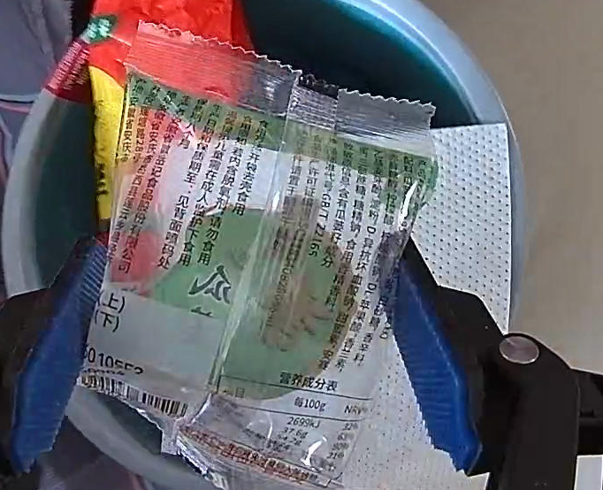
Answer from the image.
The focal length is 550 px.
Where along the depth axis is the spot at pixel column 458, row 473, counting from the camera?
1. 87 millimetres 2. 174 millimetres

2

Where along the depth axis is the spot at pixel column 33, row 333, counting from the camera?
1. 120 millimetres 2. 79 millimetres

2

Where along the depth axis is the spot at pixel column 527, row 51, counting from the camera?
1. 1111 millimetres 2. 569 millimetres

2

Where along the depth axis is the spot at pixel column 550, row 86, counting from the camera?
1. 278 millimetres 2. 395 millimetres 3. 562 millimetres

3

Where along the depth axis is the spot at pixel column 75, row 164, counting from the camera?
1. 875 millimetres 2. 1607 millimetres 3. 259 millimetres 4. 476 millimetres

3

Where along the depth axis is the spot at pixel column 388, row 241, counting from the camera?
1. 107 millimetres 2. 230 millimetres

1

